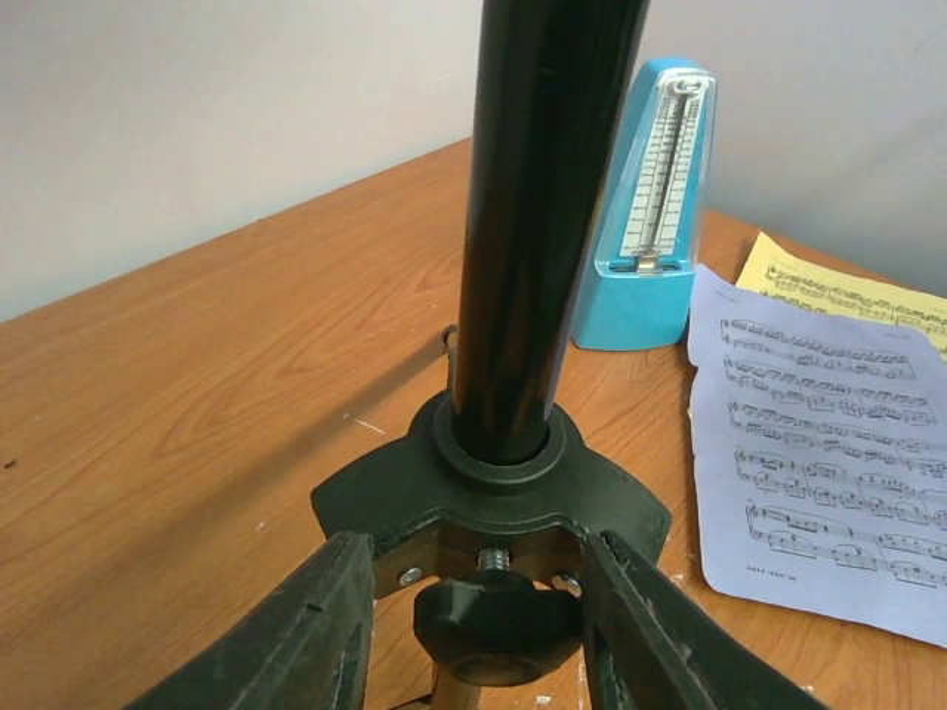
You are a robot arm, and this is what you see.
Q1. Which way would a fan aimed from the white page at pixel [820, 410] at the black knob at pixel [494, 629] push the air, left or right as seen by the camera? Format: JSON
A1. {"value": "left"}

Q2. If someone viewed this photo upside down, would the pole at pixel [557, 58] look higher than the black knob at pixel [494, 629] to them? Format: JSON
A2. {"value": "no"}

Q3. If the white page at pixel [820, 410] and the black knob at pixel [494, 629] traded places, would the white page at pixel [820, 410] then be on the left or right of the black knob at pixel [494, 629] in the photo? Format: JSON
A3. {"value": "left"}

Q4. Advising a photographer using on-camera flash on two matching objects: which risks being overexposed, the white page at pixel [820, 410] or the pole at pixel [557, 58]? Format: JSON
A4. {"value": "the pole"}

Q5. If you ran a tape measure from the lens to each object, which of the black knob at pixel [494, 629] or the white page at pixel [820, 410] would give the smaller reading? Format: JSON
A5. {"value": "the black knob"}

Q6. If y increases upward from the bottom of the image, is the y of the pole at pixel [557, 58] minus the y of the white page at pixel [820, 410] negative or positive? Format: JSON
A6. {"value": "positive"}

